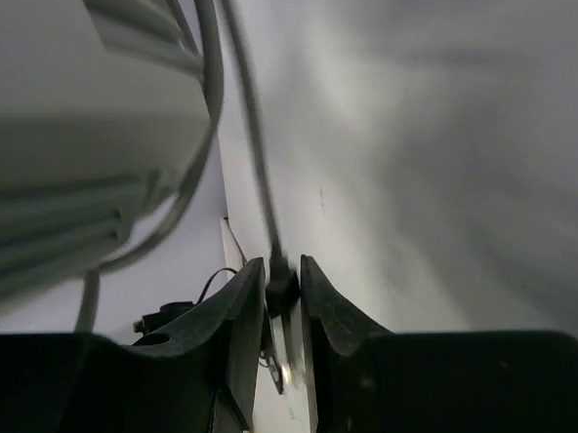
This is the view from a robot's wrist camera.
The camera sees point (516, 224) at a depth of 100mm.
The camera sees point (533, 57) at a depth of 88mm.
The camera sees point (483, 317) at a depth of 117mm.
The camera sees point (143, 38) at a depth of 79mm.
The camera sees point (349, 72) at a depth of 176mm.
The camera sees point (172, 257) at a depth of 779mm.
